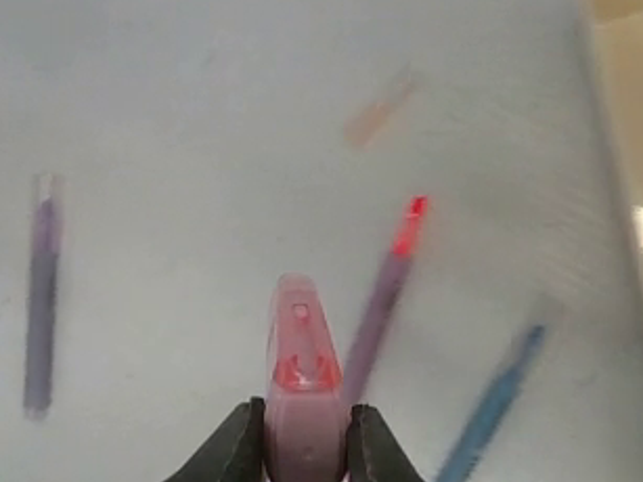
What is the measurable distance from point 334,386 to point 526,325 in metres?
0.212

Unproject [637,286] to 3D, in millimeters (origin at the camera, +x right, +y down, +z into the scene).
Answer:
(124, 18, 317)

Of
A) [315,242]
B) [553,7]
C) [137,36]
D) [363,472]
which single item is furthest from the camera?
[137,36]

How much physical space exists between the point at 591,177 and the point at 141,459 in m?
0.239

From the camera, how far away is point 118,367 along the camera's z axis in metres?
0.391

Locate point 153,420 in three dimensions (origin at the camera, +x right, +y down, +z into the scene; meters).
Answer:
(-0.079, 0.085, 0.383)

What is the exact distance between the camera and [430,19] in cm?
35.3

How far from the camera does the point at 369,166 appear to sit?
0.357 m

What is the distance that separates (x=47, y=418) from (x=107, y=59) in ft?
0.579

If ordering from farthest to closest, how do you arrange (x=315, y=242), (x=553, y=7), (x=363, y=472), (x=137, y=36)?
(x=137, y=36)
(x=315, y=242)
(x=553, y=7)
(x=363, y=472)

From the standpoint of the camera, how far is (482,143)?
342 millimetres

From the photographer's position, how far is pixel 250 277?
14.63 inches

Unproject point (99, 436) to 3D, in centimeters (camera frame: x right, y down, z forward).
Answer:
(-10.8, 9.5, 39.2)

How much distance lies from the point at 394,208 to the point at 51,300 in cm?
17.6

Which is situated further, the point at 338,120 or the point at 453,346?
the point at 338,120

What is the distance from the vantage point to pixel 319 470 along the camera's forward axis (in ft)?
0.436

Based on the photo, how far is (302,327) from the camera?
0.537 ft

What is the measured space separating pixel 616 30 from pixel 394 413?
177 millimetres

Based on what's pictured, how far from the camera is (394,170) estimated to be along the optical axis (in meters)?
0.353

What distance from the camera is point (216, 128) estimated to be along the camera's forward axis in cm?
38.2

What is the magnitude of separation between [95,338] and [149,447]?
2.32 inches

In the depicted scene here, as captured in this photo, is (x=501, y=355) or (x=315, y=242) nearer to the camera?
(x=501, y=355)
